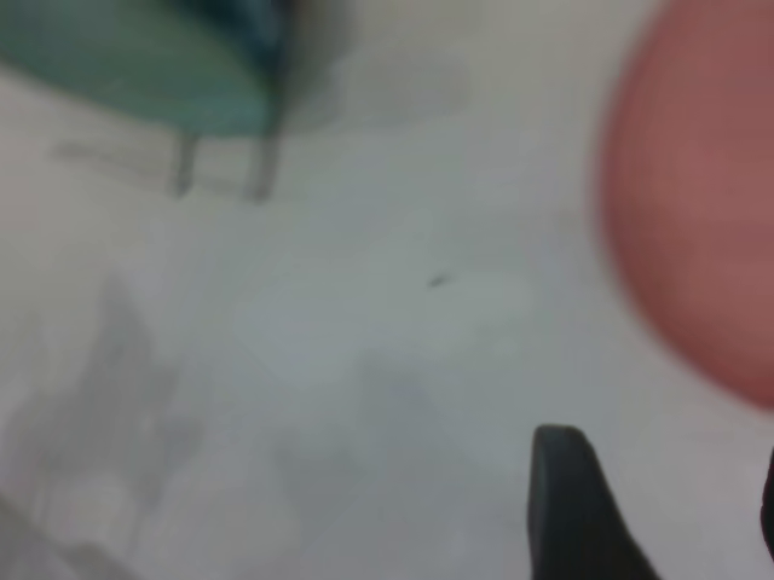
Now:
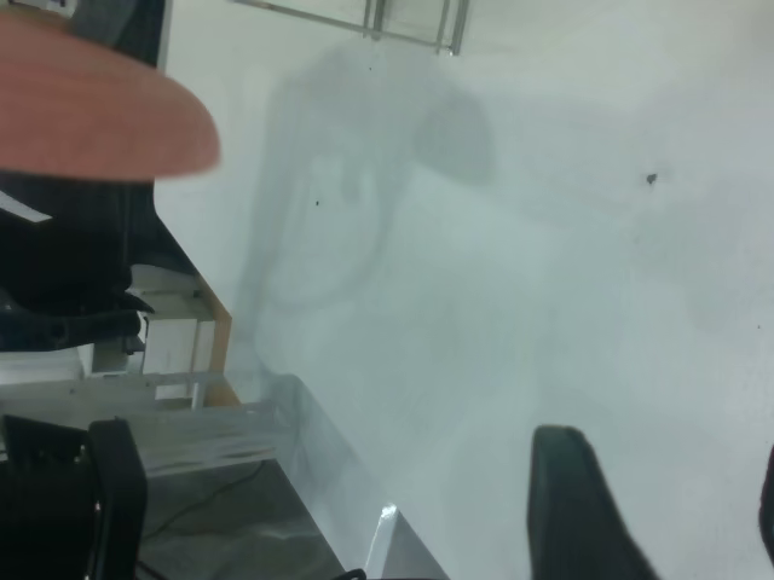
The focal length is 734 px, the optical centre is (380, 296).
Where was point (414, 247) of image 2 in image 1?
[225, 372]
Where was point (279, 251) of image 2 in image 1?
[67, 406]
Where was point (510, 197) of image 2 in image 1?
[316, 314]
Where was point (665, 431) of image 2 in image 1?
[467, 479]
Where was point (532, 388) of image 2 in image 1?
[351, 474]
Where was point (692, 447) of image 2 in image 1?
[489, 486]
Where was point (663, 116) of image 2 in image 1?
[432, 238]
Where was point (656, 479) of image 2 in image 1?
[464, 522]
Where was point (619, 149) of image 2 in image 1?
[403, 265]
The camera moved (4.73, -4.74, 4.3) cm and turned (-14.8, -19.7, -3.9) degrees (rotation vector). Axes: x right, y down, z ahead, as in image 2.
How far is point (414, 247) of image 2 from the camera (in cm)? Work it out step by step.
Same point in image 1: (225, 372)
Lens distortion: small
Corrected for the turn = (225, 372) rotated by (14.8, 19.7, 3.9) degrees = (483, 178)
Shift in x = 483 - 414 = 69 px
Pixels from centre = 483 - 380 = 103 px
Depth = (focal length * move right - pixels from centre * move ahead) / shift = (734 * 4.73 - 103 * 4.3) / 69 = (3471.82 - 442.9) / 69 = 3028.92 / 69 = 43.9 cm
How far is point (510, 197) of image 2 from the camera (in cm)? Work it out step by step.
Same point in image 1: (316, 314)
Lens distortion: small
Corrected for the turn = (316, 314) rotated by (14.8, 19.7, 3.9) degrees = (582, 121)
Shift in y = 121 - 197 = -76 px
Pixels from centre = 121 - 296 = -175 px
Depth = (focal length * move down - pixels from centre * move ahead) / shift = (734 * (-4.74) - (-175) * 4.3) / (-76) = (-3479.16 - (-752.5)) / (-76) = -2726.66 / (-76) = 35.9 cm
